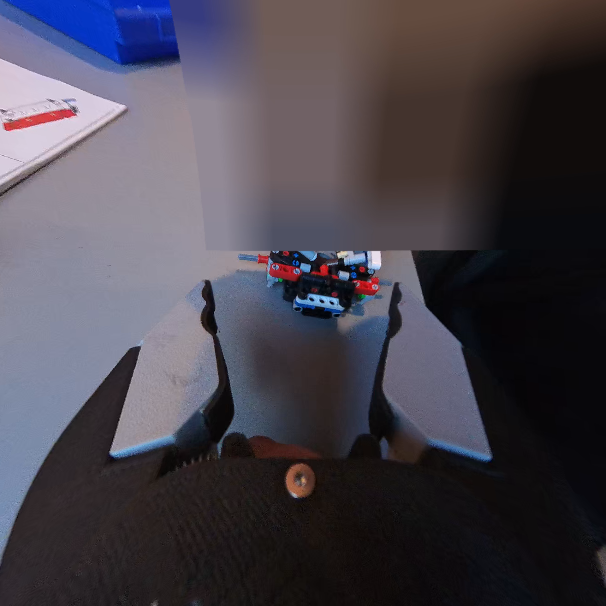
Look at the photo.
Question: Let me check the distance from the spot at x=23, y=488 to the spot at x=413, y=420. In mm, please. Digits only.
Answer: 166

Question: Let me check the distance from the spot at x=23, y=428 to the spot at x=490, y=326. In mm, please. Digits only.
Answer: 365

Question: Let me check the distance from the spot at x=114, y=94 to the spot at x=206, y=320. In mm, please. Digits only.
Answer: 354

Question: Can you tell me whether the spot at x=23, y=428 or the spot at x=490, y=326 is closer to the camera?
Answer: spot at x=23, y=428

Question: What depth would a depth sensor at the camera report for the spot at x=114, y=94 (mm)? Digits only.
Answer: 289

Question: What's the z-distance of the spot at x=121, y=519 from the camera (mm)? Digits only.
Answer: 45

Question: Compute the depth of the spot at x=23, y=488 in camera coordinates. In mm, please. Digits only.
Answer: 112

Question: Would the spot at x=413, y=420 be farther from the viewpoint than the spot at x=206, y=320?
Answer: No

